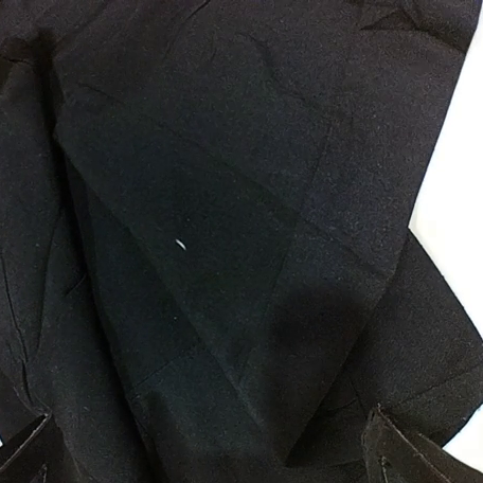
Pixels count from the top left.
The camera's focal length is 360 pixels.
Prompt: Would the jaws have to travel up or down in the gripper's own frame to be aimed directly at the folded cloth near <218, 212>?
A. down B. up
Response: B

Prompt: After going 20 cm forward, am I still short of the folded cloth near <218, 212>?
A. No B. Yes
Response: A

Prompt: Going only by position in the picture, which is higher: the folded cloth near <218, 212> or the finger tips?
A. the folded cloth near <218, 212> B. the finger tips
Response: A

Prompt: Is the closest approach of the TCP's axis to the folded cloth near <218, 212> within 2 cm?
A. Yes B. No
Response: B

